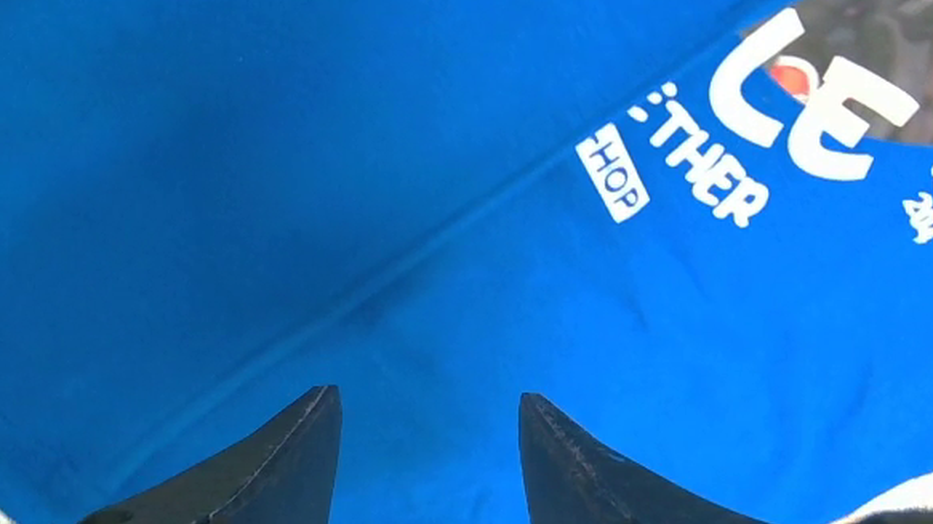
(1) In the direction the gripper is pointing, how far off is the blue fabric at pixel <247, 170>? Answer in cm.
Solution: 5.6 centimetres.
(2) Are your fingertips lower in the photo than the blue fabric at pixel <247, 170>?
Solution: Yes.
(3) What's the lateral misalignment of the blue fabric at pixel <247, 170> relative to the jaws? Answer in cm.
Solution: Left 4.8 centimetres.
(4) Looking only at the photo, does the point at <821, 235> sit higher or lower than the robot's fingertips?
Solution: Higher.
